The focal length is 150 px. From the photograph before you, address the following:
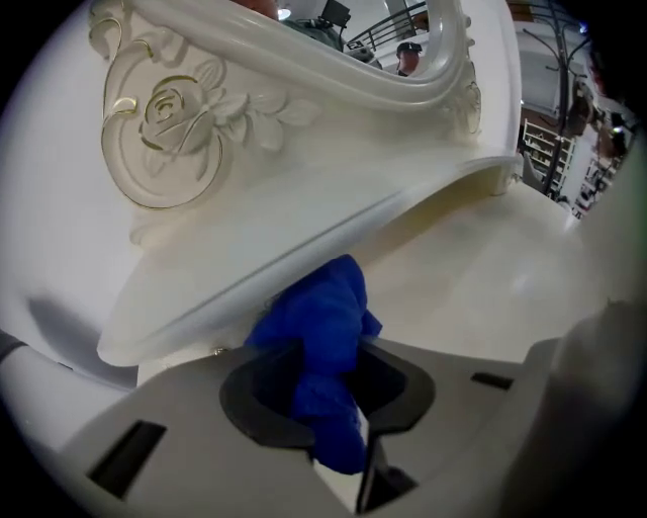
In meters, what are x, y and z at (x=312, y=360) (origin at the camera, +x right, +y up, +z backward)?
(-0.006, -0.059, -0.079)

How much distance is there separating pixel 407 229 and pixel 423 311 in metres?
0.11

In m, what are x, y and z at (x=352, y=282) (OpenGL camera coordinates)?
(0.020, -0.017, -0.106)

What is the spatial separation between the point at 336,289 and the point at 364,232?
43mm

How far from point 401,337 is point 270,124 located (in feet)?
0.74

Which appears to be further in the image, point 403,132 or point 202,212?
point 403,132

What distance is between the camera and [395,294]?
0.447 feet

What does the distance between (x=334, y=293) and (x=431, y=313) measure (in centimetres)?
9.6

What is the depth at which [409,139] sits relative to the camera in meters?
0.17

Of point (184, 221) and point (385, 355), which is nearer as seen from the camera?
point (385, 355)

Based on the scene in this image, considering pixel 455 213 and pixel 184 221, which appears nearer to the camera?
pixel 184 221

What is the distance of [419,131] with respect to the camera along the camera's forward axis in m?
0.17

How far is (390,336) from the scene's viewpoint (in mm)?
113

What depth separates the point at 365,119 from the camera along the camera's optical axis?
5.55 inches

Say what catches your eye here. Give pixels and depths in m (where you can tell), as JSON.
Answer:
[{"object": "blue cloth", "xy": [321, 340], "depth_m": 0.081}, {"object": "cream tabletop", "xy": [475, 272]}]

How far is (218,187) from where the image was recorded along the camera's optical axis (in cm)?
12.5

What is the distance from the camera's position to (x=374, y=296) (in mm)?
139

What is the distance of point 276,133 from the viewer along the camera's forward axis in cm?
12.1
